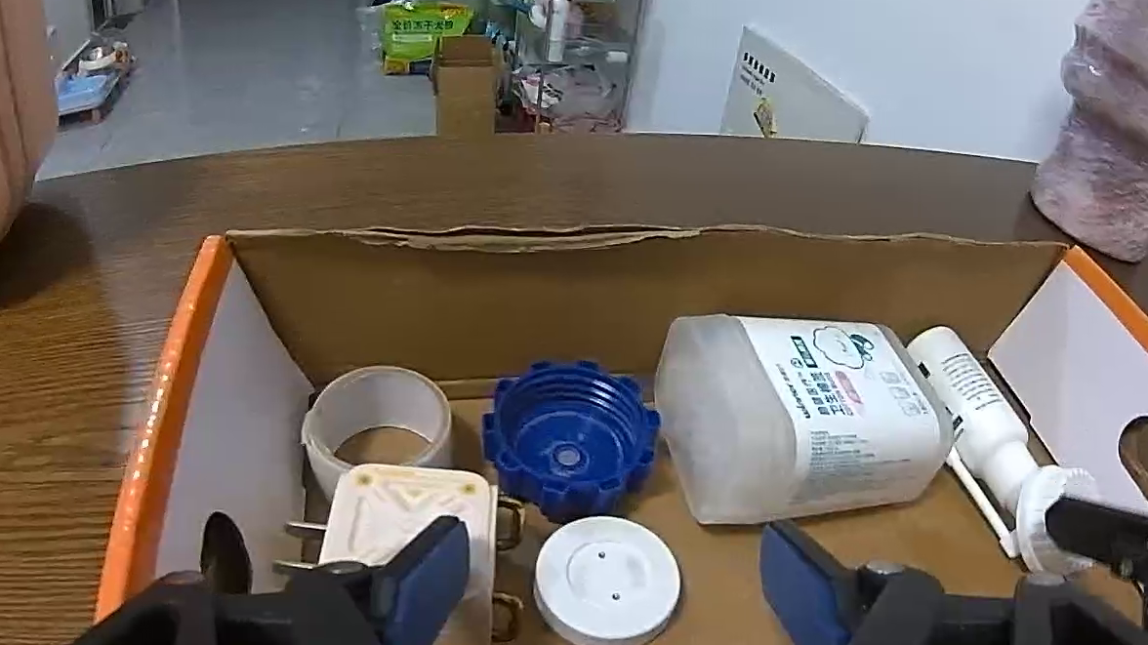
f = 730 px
Q: Let me know the depth of the cardboard box at pixel (466, 76). In centimetres, please.
A: 183.5
Q: Kindly provide the distance between the blue lid at pixel (569, 433) and the cardboard box at pixel (466, 76). In centimetres, please.
A: 183.0
Q: Would a ruler show the blue lid as wider than 3.4 centimetres? Return a boolean.
A: True
Q: What depth would a depth sensor at the camera report for the blue lid? In centimetres, please.
A: 22.6
